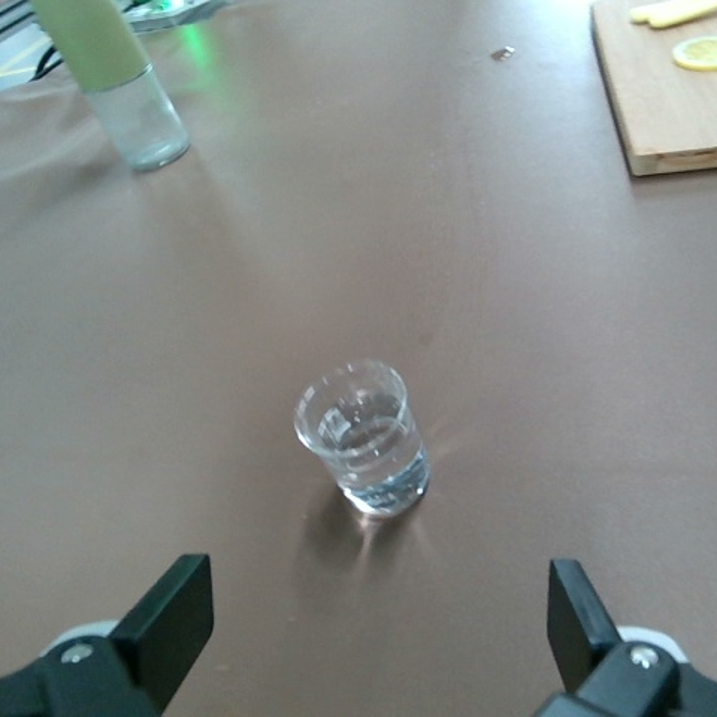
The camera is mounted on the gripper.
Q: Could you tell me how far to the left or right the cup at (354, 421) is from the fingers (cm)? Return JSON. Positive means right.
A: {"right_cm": -2.1}
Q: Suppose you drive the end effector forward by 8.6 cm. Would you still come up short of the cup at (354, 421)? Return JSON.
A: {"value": true}
